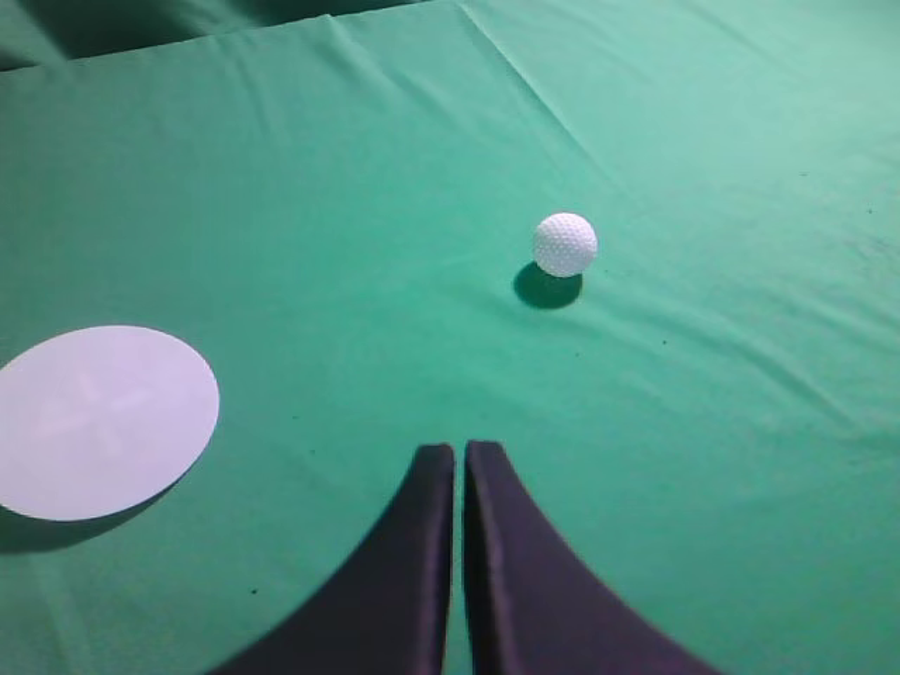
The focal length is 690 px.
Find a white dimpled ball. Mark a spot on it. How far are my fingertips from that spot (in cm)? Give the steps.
Where the fingertips would meet: at (463, 496), depth ≈ 12.0 cm
White dimpled ball: at (564, 235), depth ≈ 41.0 cm
Ahead = object depth − fingertip depth = 41.0 − 12.0 = 29.0 cm
Right of the fingertips ≈ 6.6 cm
Down from the fingertips ≈ -7.8 cm
Straight-line distance = √(ahead² + right² + down²) = √(29.0² + 6.6² + (-7.8)²) = 30.7 cm
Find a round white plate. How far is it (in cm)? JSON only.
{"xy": [110, 407], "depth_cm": 36.4}
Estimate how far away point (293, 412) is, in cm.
37.1
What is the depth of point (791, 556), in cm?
32.3
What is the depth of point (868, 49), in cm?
63.9
